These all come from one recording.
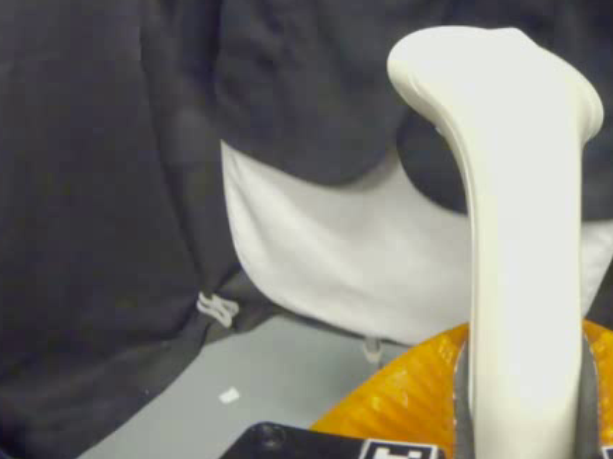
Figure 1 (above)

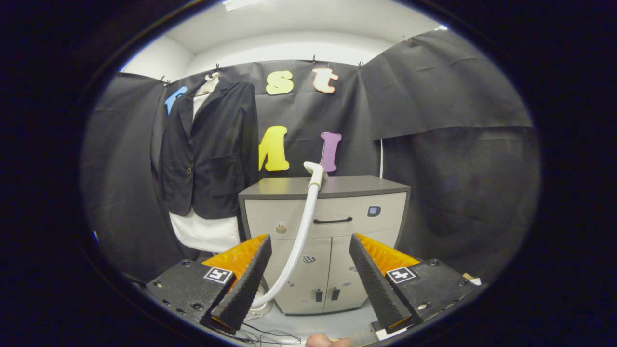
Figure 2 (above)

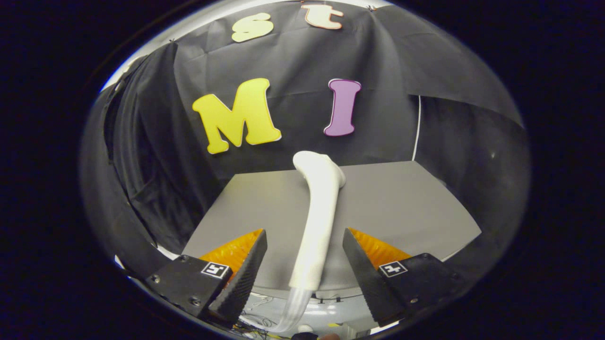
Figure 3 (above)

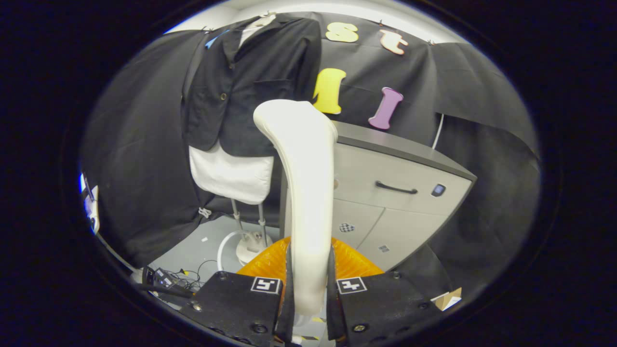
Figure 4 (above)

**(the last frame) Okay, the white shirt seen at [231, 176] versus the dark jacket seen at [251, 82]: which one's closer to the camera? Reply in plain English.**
The white shirt seen at [231, 176] and the dark jacket seen at [251, 82] differ in depth, and the closer of them is the dark jacket.

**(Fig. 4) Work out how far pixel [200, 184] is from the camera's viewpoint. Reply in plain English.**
The z-distance from the camera to pixel [200, 184] is 49.9 centimetres.

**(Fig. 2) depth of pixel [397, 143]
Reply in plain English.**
Relative to the camera, pixel [397, 143] sits at a depth of 90.4 centimetres.

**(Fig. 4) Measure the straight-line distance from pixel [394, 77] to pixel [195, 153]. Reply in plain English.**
As the crow flies, pixel [394, 77] to pixel [195, 153] is 106.2 centimetres.

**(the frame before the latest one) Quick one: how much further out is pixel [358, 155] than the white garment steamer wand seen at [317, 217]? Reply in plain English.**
Pixel [358, 155] is more remote from the camera than the white garment steamer wand seen at [317, 217] by 54.7 centimetres.

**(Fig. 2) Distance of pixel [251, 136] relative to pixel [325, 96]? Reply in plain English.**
The segment joining pixel [325, 96] and pixel [251, 136] has a length of 70.7 centimetres.

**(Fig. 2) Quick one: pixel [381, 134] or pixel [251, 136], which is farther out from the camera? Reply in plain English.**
Depth comparison of pixel [251, 136] and pixel [381, 134]: the farther is pixel [381, 134].

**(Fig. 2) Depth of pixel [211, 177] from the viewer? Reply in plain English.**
The z-distance from the camera to pixel [211, 177] is 51.0 centimetres.

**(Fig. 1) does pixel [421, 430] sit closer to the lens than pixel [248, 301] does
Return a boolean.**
true

